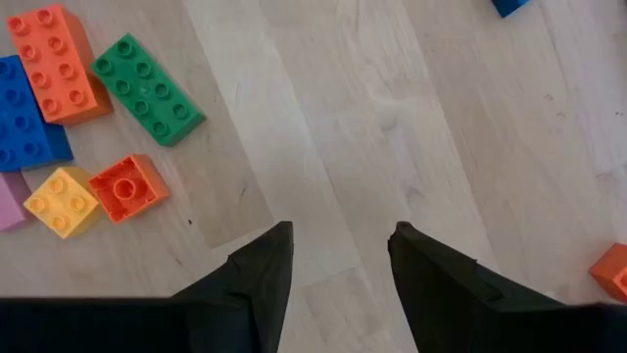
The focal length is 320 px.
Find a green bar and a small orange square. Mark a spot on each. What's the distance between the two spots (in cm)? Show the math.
Green bar: at (148, 90), depth ≈ 19.2 cm
Small orange square: at (127, 186), depth ≈ 19.4 cm
Gap across the image ≈ 6.0 cm
Depth gap = 19.4 - 19.2 = 0.2 cm
Straight-line distance = √(gap across the image² + depth gap²) = √(6.0² + 0.2²) = 6.0 cm
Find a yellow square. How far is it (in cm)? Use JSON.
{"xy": [62, 200], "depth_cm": 19.1}
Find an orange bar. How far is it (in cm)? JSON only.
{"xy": [52, 65], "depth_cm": 18.7}
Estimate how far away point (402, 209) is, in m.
0.227
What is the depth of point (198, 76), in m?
0.213
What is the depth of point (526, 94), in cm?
23.0
